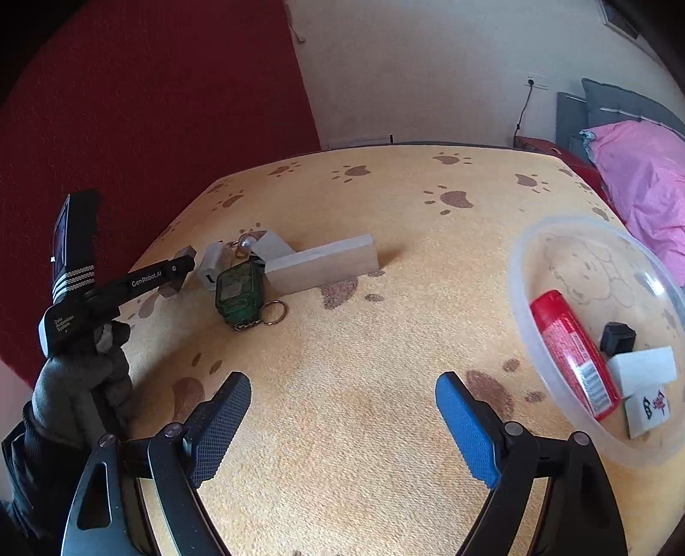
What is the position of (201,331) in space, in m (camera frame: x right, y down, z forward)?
(-0.129, 0.047, 0.215)

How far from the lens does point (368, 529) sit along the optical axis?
89 mm

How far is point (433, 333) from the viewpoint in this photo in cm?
16.9

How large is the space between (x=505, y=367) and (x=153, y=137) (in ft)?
2.231

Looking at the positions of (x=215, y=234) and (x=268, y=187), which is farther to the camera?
(x=268, y=187)

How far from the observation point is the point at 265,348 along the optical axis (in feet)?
0.617

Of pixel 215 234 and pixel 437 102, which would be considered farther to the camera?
pixel 437 102

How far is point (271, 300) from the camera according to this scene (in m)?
0.224

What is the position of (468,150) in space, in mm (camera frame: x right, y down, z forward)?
(221, -232, 396)

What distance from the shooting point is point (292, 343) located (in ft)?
0.614

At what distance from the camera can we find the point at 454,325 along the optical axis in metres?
0.169

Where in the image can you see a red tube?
(571, 352)

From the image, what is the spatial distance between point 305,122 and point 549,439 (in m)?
1.575

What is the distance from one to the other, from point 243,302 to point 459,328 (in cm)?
16.5

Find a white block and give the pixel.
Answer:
(642, 369)

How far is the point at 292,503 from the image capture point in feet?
0.346

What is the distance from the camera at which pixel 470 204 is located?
0.270 meters

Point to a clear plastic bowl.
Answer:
(558, 240)

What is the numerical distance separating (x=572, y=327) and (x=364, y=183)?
30.2cm

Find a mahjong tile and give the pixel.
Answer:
[646,410]

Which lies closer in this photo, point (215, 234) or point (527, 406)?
point (527, 406)

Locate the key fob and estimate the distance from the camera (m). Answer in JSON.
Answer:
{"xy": [238, 291], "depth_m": 0.212}
